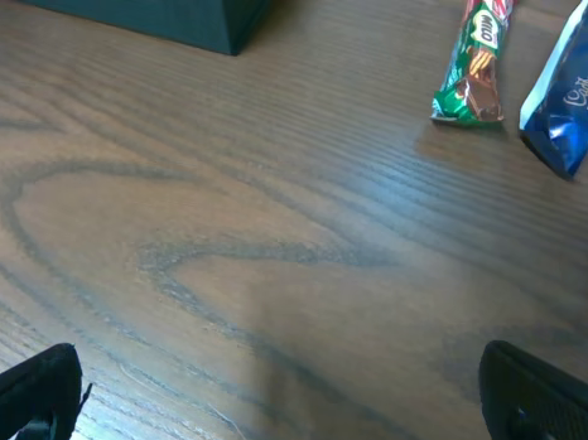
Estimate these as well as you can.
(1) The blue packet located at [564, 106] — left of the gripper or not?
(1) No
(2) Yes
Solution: (1) No
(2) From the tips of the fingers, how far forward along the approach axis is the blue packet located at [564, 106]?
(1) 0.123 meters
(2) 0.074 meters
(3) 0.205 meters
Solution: (1) 0.123 meters
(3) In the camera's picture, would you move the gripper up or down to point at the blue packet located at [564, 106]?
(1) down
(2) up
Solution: (2) up
